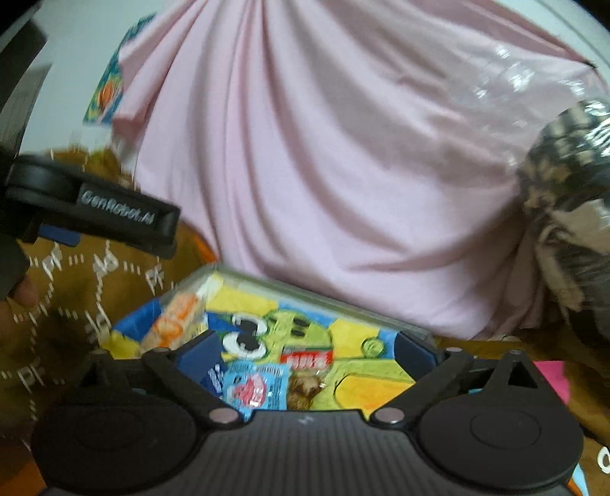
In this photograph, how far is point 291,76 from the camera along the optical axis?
16.88 inches

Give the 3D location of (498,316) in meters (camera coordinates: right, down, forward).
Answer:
(0.348, 0.092, 0.424)

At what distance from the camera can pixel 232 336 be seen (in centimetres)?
33.3

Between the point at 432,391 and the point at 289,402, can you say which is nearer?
the point at 432,391

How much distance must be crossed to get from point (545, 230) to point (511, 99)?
0.213 m

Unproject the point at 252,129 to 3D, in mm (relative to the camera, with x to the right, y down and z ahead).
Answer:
(-93, -234, 444)

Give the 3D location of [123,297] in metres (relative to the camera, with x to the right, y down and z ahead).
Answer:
(-0.197, 0.034, 0.257)

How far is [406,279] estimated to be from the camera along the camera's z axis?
17.27 inches

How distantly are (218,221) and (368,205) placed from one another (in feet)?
0.790

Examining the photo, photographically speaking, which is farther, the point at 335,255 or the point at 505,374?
the point at 335,255

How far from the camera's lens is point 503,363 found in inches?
2.83

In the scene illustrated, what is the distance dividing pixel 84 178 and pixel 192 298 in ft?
0.819

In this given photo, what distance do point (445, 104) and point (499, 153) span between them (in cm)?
13.9

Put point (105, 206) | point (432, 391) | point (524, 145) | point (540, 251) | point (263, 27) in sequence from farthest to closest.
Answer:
point (263, 27), point (524, 145), point (540, 251), point (105, 206), point (432, 391)

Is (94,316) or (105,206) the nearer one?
(105,206)

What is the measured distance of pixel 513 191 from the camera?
41.0 cm

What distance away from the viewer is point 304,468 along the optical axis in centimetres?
4.1

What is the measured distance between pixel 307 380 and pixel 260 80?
50.5 cm

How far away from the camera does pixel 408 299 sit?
1.392 ft

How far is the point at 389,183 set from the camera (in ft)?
1.469

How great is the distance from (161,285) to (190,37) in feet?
1.697

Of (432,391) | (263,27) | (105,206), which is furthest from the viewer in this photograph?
(263,27)

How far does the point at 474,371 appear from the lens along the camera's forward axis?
75 mm
